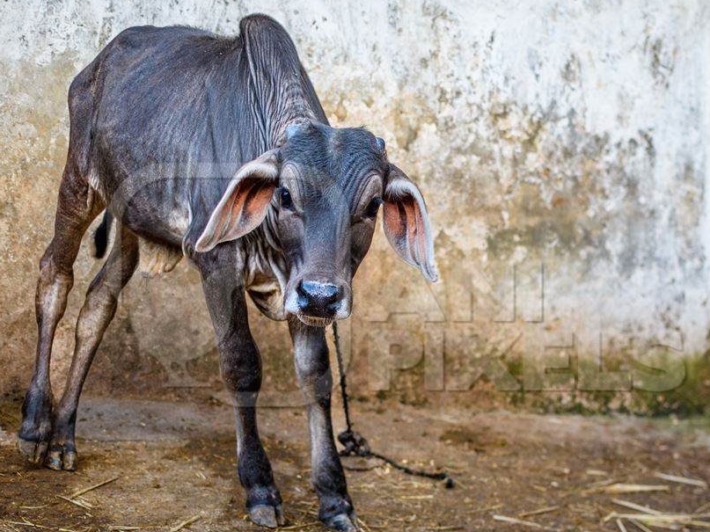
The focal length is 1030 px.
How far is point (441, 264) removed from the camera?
5757 millimetres

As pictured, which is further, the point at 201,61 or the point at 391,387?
the point at 391,387

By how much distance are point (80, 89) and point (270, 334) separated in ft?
5.32

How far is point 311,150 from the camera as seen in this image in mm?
3620

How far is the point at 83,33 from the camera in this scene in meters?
5.29

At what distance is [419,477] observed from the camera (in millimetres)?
4893

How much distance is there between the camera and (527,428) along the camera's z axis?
18.6ft

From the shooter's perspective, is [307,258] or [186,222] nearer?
[307,258]

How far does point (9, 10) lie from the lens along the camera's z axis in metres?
5.22

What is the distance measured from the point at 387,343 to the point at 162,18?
6.95 feet

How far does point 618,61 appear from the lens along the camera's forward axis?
5.85 m

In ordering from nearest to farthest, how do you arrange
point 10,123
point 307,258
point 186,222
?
point 307,258 < point 186,222 < point 10,123

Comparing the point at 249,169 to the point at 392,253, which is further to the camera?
the point at 392,253

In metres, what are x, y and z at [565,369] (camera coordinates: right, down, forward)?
(1.21, 0.60, 5.85)

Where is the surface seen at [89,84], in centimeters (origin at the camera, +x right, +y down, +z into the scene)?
(-122, -83, 478)

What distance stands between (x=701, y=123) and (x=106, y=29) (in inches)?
133

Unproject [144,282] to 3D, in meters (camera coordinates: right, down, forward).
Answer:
(-1.10, 0.09, 5.43)

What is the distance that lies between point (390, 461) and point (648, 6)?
2.99 meters

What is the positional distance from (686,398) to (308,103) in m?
3.13

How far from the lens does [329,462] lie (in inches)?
158

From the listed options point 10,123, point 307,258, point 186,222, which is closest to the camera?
point 307,258

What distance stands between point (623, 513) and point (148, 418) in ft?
7.69

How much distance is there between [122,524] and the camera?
3821mm
